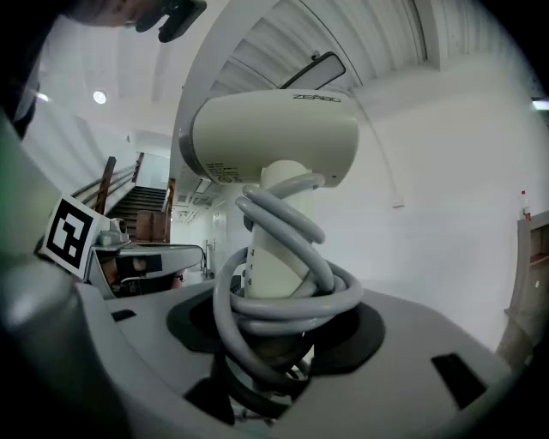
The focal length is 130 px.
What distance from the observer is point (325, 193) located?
1188mm

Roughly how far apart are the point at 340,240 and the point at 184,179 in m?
3.580

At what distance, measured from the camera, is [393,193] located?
75.2 cm

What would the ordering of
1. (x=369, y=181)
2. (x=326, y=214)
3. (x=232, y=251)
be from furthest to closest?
1. (x=232, y=251)
2. (x=326, y=214)
3. (x=369, y=181)

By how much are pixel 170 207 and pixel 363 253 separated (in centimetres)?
319.1

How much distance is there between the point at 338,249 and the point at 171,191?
3.082 m

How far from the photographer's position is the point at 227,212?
3014 mm

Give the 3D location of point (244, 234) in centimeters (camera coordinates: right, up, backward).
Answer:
(-55.4, -32.9, -232.6)

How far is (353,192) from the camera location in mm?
987

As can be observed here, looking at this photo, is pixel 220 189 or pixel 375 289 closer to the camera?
pixel 375 289

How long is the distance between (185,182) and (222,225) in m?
1.541

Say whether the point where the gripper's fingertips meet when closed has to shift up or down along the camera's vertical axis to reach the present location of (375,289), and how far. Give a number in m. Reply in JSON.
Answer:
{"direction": "down", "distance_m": 0.512}

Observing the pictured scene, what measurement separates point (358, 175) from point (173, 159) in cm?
256.0

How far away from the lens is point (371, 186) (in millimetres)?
879

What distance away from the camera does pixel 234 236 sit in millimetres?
2652

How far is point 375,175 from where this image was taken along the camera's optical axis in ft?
2.797

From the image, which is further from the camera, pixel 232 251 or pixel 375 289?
pixel 232 251

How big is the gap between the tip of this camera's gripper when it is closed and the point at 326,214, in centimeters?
117.2

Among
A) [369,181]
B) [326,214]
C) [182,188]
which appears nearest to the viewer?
[369,181]

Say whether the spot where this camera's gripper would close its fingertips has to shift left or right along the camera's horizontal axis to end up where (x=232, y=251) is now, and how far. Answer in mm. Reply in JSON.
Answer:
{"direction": "left", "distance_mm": 915}

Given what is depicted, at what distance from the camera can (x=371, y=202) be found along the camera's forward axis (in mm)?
878

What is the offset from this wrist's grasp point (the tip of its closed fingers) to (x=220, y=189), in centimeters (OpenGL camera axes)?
(-159.0, 82.7, -344.3)

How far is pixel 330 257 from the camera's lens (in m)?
1.102

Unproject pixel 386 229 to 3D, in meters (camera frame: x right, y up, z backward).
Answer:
(0.820, -0.094, -0.781)

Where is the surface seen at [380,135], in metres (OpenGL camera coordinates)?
(0.877, 0.680, -0.794)

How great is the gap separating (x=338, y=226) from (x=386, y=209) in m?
0.417
